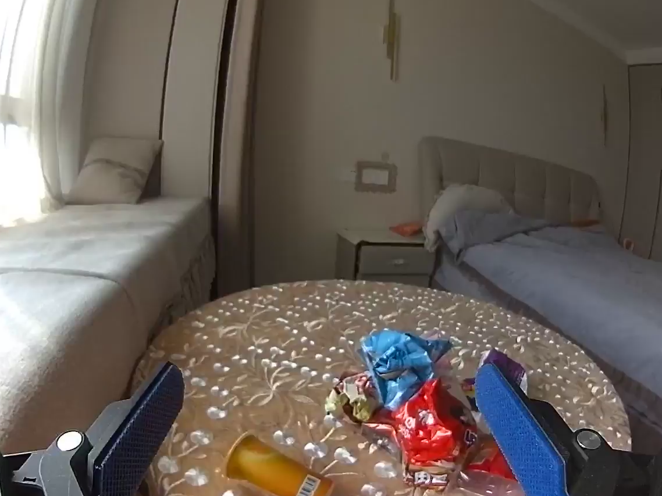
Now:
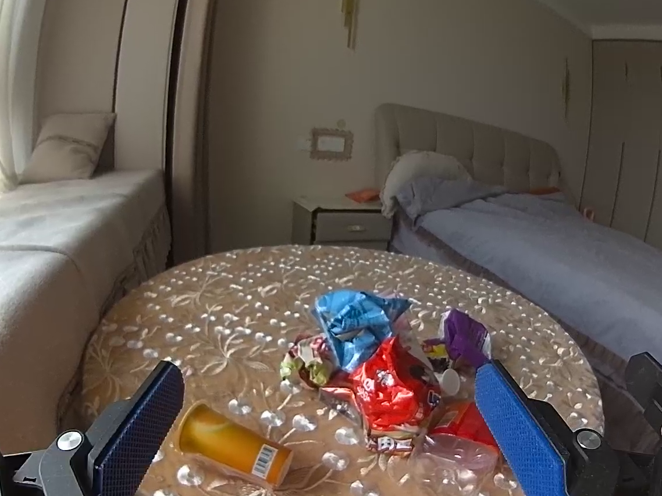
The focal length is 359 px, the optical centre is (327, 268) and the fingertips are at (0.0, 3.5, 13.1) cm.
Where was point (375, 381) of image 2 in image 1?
[416, 420]
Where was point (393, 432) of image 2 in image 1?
[430, 468]
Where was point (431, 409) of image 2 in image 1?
[468, 446]
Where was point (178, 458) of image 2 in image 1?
[224, 483]
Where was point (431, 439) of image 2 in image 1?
[465, 475]
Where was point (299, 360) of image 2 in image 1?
[344, 396]
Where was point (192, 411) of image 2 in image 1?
[241, 441]
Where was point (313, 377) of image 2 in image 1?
[356, 413]
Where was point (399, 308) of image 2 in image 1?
[441, 349]
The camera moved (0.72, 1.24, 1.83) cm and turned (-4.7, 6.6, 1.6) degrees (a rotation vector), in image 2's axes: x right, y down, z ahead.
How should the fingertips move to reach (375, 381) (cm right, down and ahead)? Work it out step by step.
Same point in image 1: (416, 420)
Lens distortion: too large to triangulate
Estimated depth ≈ 28.2 cm
Right of the camera ≈ 3.9 cm
Down from the camera ≈ 9.3 cm
Offset = (right, down, depth) − fingertips = (3.9, 9.3, 28.2) − (0.0, 3.5, 13.1) = (3.9, 5.8, 15.1) cm
Is that point where the fingertips would close? no
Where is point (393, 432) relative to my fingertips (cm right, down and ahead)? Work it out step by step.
Same point in image 1: (430, 468)
Lens distortion: too large to triangulate
Estimated depth ≈ 28.1 cm
Right of the camera ≈ 5.6 cm
Down from the camera ≈ 14.1 cm
Offset = (right, down, depth) − fingertips = (5.6, 14.1, 28.1) − (0.0, 3.5, 13.1) = (5.6, 10.6, 15.0) cm
Is that point where the fingertips would close? no
